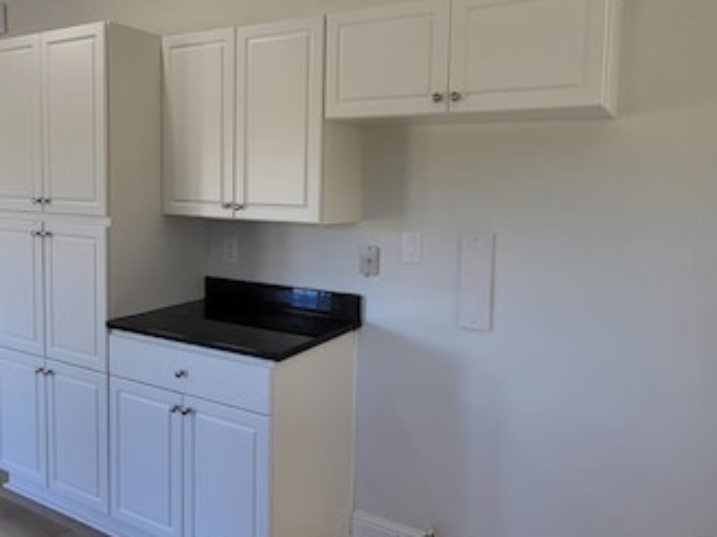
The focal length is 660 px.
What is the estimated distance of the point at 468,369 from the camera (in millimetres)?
2543

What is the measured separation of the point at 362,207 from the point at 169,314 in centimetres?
93

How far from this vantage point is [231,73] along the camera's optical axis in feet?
8.20

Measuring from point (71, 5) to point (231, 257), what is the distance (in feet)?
5.36

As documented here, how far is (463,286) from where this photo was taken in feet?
8.20

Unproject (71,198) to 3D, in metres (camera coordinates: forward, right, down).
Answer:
(2.58, -1.19, -0.29)

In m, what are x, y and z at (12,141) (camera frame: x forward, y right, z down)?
(2.73, -1.54, -0.56)

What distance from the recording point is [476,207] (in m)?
2.45

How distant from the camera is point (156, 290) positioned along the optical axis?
9.22ft

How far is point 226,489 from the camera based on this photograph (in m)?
2.35

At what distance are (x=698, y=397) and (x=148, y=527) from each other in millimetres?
2005

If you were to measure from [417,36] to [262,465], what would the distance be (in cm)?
154

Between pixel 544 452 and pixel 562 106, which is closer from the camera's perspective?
pixel 562 106

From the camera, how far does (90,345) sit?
2608 mm

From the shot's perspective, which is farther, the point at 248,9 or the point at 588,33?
the point at 248,9

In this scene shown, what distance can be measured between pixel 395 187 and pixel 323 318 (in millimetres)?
628

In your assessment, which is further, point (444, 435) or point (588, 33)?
point (444, 435)

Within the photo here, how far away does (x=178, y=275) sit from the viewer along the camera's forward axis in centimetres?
292

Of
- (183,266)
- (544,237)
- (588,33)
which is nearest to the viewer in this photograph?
(588,33)

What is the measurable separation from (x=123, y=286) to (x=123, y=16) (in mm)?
1403

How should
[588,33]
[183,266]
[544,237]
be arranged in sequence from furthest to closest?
[183,266] → [544,237] → [588,33]

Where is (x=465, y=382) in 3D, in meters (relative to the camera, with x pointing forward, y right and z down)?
(2.55, 0.38, 0.42)

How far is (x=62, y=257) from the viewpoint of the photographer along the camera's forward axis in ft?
8.66
